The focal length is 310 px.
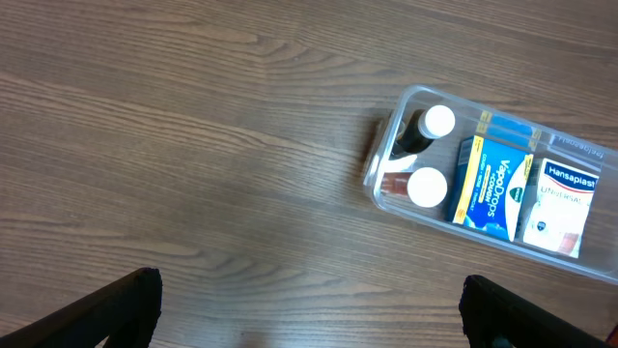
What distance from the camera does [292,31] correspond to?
407 millimetres

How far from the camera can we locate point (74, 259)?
1.257 ft

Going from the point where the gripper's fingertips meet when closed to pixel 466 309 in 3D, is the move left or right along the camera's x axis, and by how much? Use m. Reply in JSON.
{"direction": "right", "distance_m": 0.047}

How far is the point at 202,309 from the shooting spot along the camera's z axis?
39.2 cm

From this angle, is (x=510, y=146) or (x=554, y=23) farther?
(x=554, y=23)

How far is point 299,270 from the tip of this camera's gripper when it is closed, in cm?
31.8

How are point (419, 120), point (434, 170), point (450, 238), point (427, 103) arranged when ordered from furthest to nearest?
point (450, 238) > point (427, 103) > point (419, 120) > point (434, 170)

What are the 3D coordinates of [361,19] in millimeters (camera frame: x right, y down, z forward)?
(68, -205, 414)

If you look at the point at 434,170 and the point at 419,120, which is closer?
the point at 434,170

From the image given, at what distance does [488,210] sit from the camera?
373mm

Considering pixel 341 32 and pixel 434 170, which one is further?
pixel 341 32

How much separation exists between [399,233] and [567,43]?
0.355 meters

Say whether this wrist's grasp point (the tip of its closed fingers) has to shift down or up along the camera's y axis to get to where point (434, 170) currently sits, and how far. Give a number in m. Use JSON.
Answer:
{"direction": "up", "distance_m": 0.037}

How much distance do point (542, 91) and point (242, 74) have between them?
1.336 ft

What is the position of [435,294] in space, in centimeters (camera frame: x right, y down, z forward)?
(16.5, 15.8, 41.2)

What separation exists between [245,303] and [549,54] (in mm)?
529

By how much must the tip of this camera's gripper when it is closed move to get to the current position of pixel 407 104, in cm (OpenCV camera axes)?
(9.9, -10.5, 22.4)

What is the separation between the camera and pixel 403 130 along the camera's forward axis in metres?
0.360

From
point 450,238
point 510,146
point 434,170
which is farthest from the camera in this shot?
point 450,238

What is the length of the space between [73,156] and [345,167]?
340 mm

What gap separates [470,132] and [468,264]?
175mm

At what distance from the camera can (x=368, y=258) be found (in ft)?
1.336

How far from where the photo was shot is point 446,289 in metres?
0.413

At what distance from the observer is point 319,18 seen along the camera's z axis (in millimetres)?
410

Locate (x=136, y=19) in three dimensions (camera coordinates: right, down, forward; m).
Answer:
(-0.221, -0.197, 0.395)

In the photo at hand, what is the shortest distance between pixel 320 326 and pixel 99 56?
441 millimetres

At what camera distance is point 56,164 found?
15.13 inches
